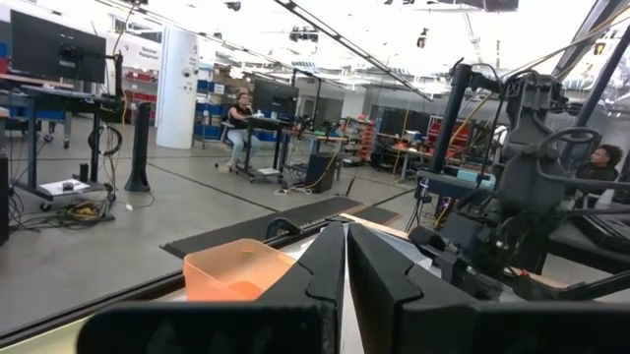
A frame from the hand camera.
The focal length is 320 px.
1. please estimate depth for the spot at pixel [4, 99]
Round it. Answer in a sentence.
The spot at pixel [4, 99] sits 2.48 metres from the camera.
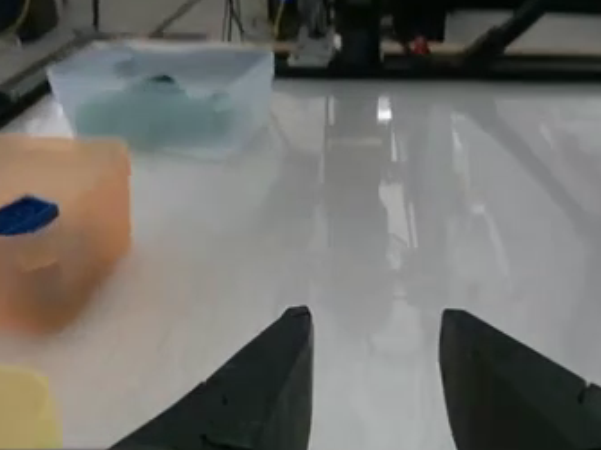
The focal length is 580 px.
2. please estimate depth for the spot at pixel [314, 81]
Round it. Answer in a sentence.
The spot at pixel [314, 81] sits 0.70 metres from the camera.
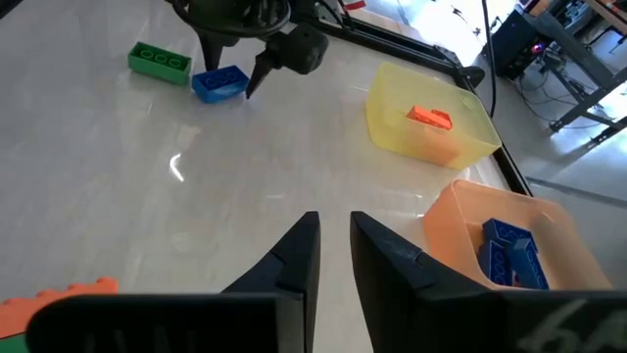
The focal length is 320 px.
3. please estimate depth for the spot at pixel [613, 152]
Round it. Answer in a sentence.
The spot at pixel [613, 152] sits 2.95 metres from the camera.
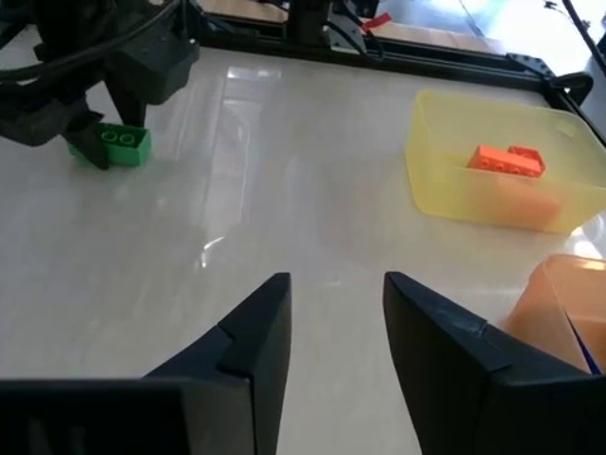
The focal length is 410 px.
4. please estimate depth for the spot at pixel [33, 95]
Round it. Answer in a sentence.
The spot at pixel [33, 95] sits 0.27 metres from the camera.
